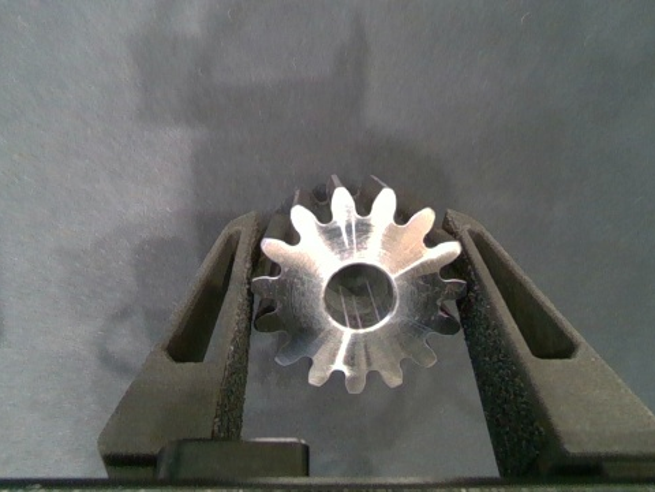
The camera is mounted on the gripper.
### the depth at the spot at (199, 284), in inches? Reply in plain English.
The distance between the lens and the spot at (199, 284) is 3.6 in.

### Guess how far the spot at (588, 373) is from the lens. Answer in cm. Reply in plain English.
Along the camera's viewing axis, the spot at (588, 373) is 7.5 cm out.

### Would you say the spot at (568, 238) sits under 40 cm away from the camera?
yep

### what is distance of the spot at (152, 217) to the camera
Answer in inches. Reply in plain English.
The distance from the camera to the spot at (152, 217) is 5.2 in.

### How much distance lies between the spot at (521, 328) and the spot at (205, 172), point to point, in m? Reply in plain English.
The segment joining the spot at (521, 328) and the spot at (205, 172) has a length of 0.092 m.

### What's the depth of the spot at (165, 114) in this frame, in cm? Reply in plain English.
Seen from the camera, the spot at (165, 114) lies at a depth of 12.1 cm.

